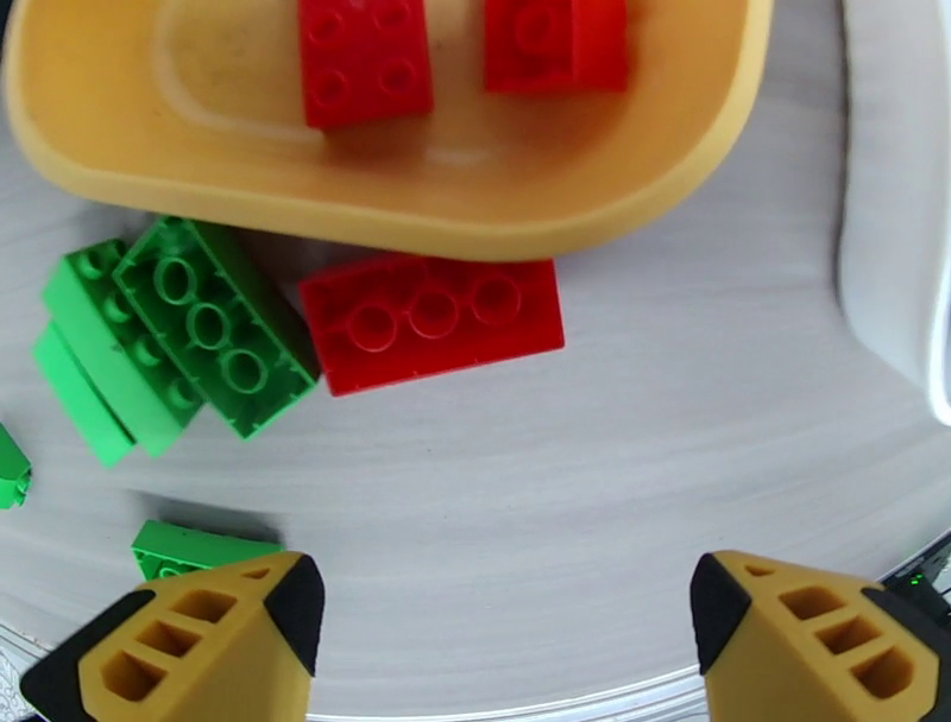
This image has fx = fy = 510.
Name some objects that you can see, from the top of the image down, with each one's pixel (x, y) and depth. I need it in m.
- red toy brick: [533, 46], 0.103 m
- red toy brick: [361, 61], 0.100 m
- yellow plastic container: [188, 108], 0.107 m
- red toy brick: [389, 318], 0.124 m
- green toy brick: [235, 339], 0.121 m
- green toy brick: [155, 401], 0.112 m
- green toy brick: [159, 549], 0.142 m

